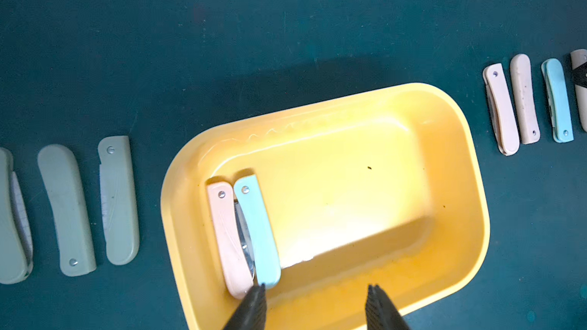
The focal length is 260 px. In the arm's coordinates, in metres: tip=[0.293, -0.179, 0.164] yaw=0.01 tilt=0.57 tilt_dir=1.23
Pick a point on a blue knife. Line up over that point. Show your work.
Blue knife: at (257, 233)
Going straight down, the gripper lands at: (284, 226)
Error right in the picture: about -0.024 m
Error up in the picture: about -0.003 m
Picture right, in the arm's axes = (cos(yaw), sin(yaw)) = (cos(0.01), sin(0.01)) = (1.000, 0.010)
Picture up, in the arm's axes = (-sin(yaw), cos(yaw)) = (-0.010, 1.000)
Move = error right * picture right + error up * picture up = -0.024 * (1.000, 0.010) + (-0.003) * (-0.010, 1.000) = (-0.024, -0.003) m
Target = tip + move = (0.293, -0.179) + (-0.024, -0.003) = (0.269, -0.182) m
Distance to move = sqrt((-0.024)^2 + (-0.003)^2) = 0.024 m
Lined up to begin with (within 0.02 m)? 0.024 >= 0.02, so no
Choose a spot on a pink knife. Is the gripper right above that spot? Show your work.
Pink knife: at (228, 238)
Going straight down, the gripper lands at: (284, 226)
Error right in the picture: about -0.048 m
Error up in the picture: about -0.006 m
Picture right, in the arm's axes = (cos(yaw), sin(yaw)) = (cos(0.01), sin(0.01)) = (1.000, 0.010)
Picture up, in the arm's axes = (-sin(yaw), cos(yaw)) = (-0.010, 1.000)
Move = error right * picture right + error up * picture up = -0.048 * (1.000, 0.010) + (-0.006) * (-0.010, 1.000) = (-0.048, -0.006) m
Target = tip + move = (0.293, -0.179) + (-0.048, -0.006) = (0.245, -0.185) m
Distance to move = sqrt((-0.048)^2 + (-0.006)^2) = 0.048 m
Lined up (within 0.02 m)? 0.048 >= 0.02, so no
